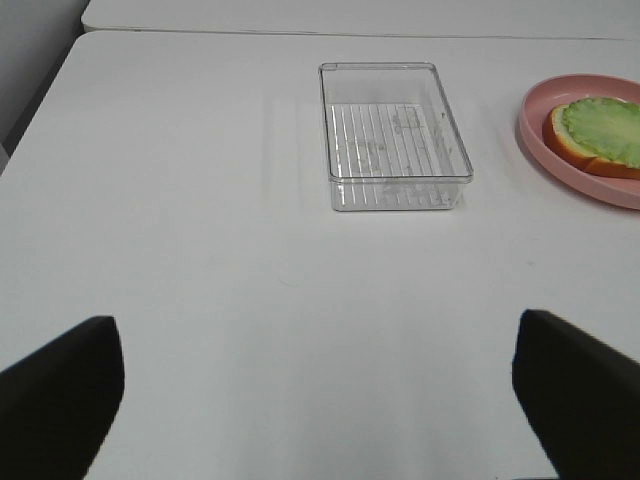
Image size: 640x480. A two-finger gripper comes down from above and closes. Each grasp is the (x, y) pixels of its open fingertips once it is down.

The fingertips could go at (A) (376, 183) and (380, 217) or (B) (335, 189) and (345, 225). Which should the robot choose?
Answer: A

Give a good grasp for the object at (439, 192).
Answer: [[418, 136], [465, 135]]

